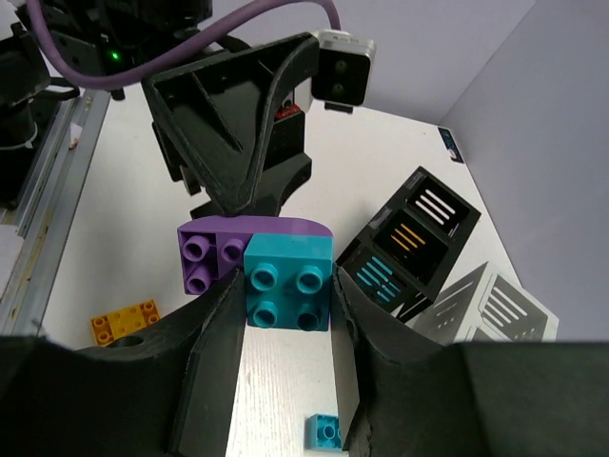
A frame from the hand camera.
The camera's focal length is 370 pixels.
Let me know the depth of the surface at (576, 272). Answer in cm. around 57.1 cm
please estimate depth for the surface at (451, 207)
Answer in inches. around 20.3 in
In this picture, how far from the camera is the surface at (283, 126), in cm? around 25.4 cm
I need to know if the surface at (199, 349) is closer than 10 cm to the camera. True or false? true
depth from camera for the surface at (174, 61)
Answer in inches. around 7.5 in
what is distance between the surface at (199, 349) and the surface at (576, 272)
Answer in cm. around 66.2 cm
